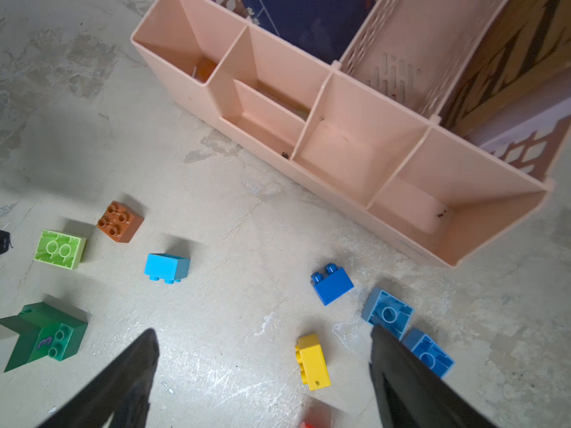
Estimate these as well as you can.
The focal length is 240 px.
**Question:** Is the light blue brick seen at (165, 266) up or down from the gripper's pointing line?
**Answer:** down

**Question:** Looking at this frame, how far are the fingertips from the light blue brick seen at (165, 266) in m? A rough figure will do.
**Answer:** 0.17 m

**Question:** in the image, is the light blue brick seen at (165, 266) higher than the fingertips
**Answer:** yes

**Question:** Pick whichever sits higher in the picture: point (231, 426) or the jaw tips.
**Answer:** the jaw tips

